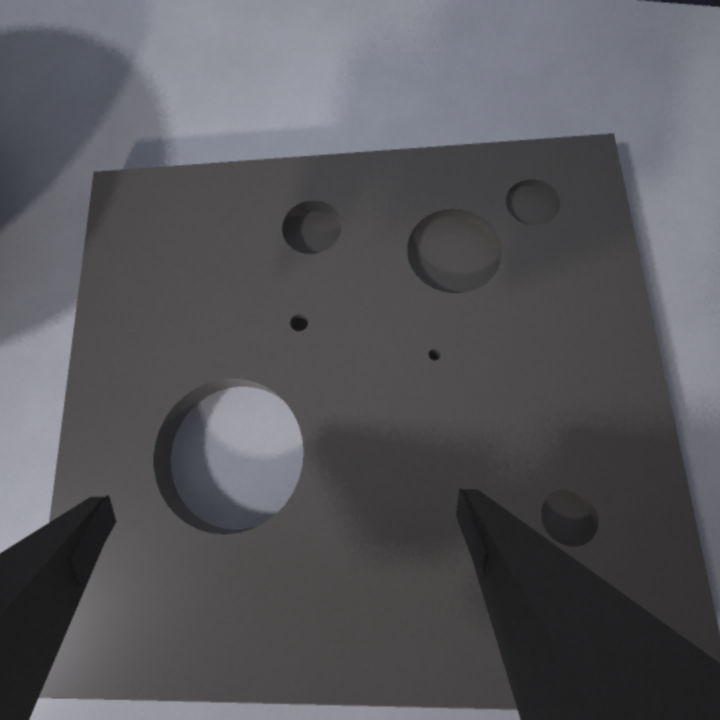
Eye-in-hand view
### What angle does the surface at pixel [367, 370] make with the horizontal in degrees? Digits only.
0

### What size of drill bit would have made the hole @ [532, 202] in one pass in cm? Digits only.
2

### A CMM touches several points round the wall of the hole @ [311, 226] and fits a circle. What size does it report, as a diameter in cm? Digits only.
2

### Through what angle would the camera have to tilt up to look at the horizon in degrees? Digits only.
76

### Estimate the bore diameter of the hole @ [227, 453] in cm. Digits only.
5

